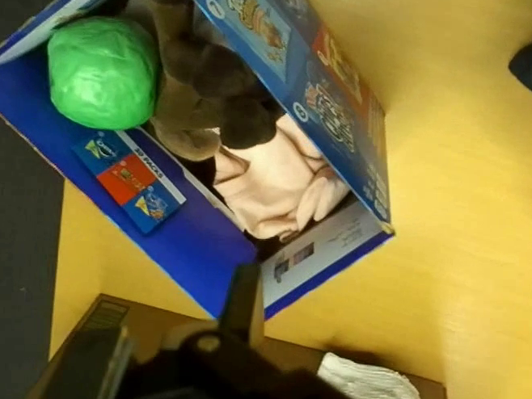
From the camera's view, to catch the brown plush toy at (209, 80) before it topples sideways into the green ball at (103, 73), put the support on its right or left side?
Left
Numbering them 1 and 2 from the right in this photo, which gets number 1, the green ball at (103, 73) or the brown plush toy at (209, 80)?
The brown plush toy
